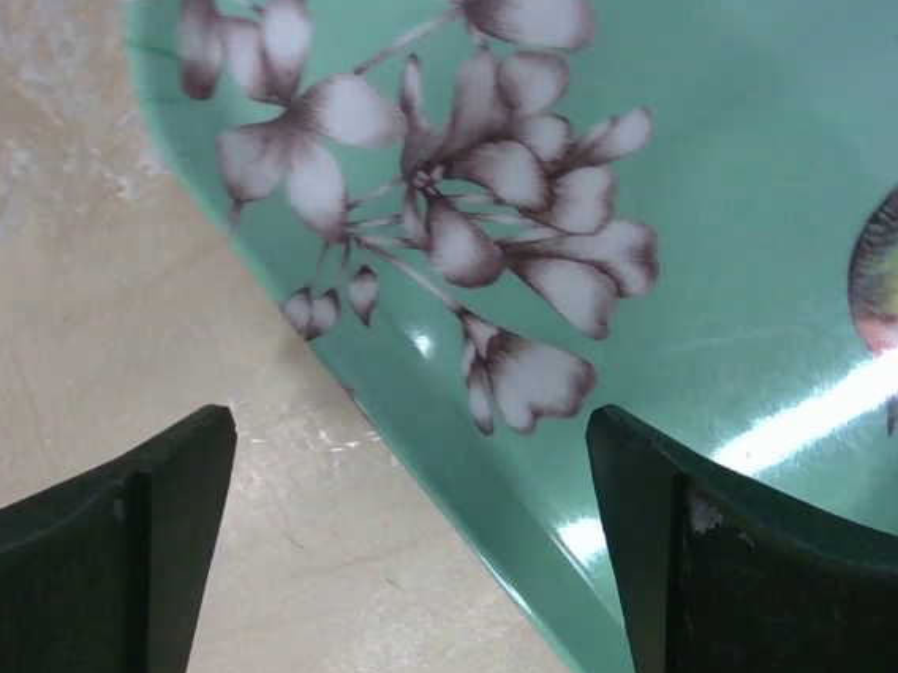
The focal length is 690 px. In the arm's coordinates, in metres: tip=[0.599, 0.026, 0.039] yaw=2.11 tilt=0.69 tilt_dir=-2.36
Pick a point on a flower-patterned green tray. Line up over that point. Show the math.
Flower-patterned green tray: at (728, 259)
Where the gripper would land: (418, 406)
Error right in the image ~ 0.065 m
Error up in the image ~ 0.035 m
Image right, in the arm's axes = (cos(yaw), sin(yaw)) = (cos(2.11), sin(2.11)) = (-0.513, 0.858)
Image up, in the arm's axes = (-sin(yaw), cos(yaw)) = (-0.858, -0.513)
Move = error right * image right + error up * image up = 0.065 * (-0.513, 0.858) + 0.035 * (-0.858, -0.513) = (-0.063, 0.038) m
New position = tip + move = (0.599, 0.026) + (-0.063, 0.038) = (0.536, 0.064) m
Length of the move = sqrt((-0.063)**2 + 0.038**2) = 0.074 m
Lined up already (within 0.02 m)? 0.074 >= 0.02, so no
